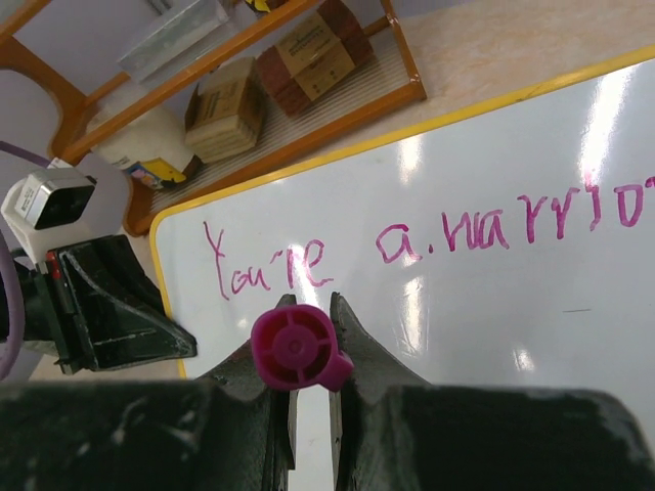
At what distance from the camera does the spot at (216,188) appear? That's 579 mm.
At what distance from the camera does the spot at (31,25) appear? That's 602 mm.
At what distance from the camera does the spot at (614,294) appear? That's 176 mm.
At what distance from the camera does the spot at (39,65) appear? That's 566 mm.
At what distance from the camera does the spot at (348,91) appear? That's 543 mm.
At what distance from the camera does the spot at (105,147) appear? That's 557 mm.
